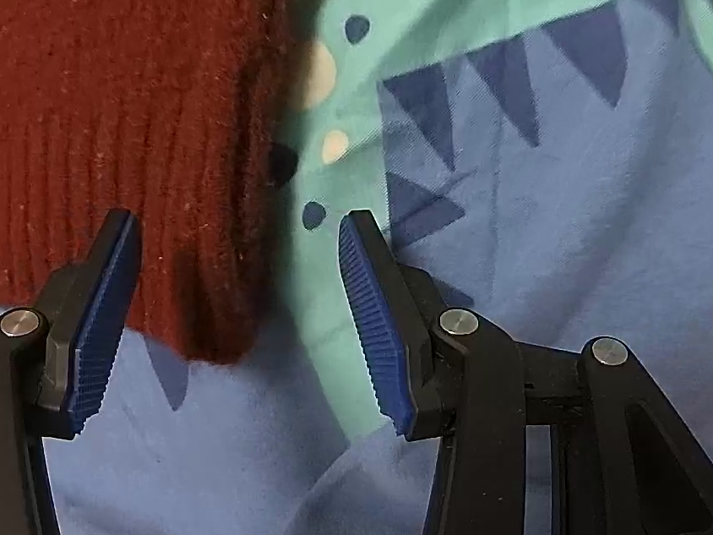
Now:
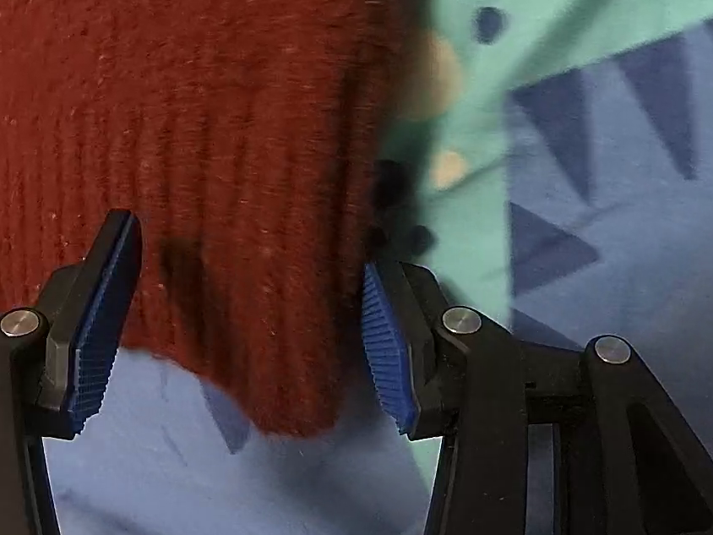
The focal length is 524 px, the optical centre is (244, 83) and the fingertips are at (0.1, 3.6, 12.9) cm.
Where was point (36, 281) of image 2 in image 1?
[4, 267]
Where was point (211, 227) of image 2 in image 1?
[149, 200]
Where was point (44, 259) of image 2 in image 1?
[12, 246]
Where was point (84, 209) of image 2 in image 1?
[48, 198]
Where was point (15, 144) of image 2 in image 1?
out of view
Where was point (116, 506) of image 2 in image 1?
[71, 482]
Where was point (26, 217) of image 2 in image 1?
out of view
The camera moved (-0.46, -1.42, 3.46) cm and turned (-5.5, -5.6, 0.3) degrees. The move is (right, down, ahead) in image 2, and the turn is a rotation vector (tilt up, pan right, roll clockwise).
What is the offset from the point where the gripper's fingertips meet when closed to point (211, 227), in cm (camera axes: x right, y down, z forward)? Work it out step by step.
Match in image 1: (149, 200)
Lens distortion: small
Corrected for the turn = (149, 200) rotated by (5.5, 5.6, -0.3) degrees = (203, 147)
Shift in y = 147 − 227 = -80 px
Pixels from centre = 147 − 83 = 64 px
Depth = (focal length × move down − pixels from centre × move ahead) / shift = (524 × (-1.42) − 64 × 3.46) / (-80) = (-744.08 − 221.44) / (-80) = -965.52 / (-80) = 12.1 cm
Right of the camera = (x − centre x) × depth / focal length = (211 − 244) × 12.1 / 524 = -0.8 cm
Down from the camera = (y − centre y) × depth / focal length = (227 − 83) × 12.1 / 524 = 3.3 cm
Offset = (right, down, depth) − fingertips = (-0.8, 3.3, 12.1) − (0.1, 3.6, 12.9) = (-0.9, -0.3, -0.8) cm
Would closing now pinch that exact spot? yes
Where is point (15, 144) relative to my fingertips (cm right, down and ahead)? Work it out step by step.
Match in image 1: out of view, so can't triangulate
Depth ≈ 19.1 cm
Right of the camera ≈ -9.0 cm
Down from the camera ≈ 2.4 cm
Offset = (right, down, depth) − fingertips = (-9.0, 2.4, 19.1) − (0.1, 3.6, 12.9) = (-9.1, -1.2, 6.2) cm
Would closing now pinch that exact spot? no
